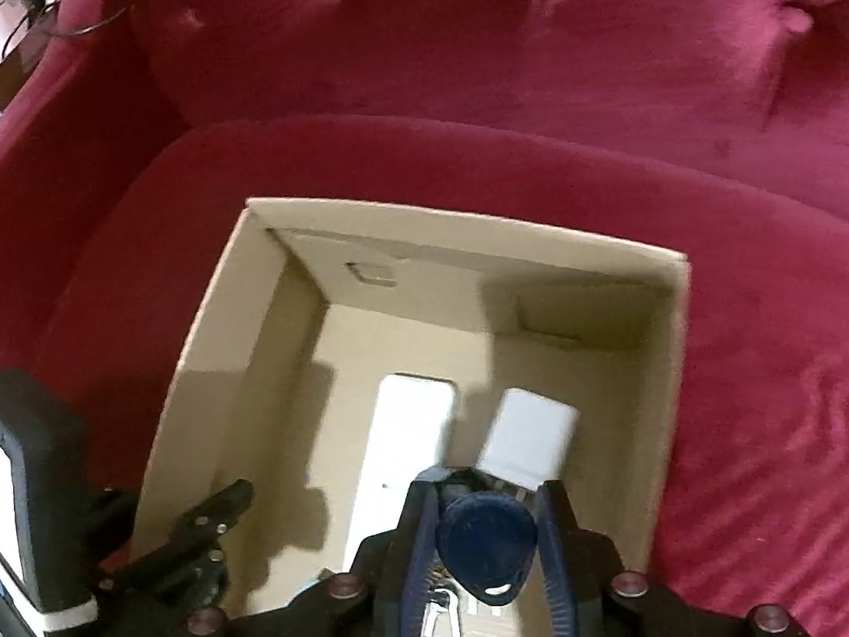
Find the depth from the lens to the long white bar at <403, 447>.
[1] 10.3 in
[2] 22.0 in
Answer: 1
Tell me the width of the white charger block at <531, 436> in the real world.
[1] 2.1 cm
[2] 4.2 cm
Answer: 2
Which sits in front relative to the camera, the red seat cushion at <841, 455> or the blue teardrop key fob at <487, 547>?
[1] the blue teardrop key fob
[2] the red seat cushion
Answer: 1
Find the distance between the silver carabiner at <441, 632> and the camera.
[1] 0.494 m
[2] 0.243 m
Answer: 2
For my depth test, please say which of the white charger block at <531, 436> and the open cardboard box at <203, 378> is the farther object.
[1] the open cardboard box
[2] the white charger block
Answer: 2
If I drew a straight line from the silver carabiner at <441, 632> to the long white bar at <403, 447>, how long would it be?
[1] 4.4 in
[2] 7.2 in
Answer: 1
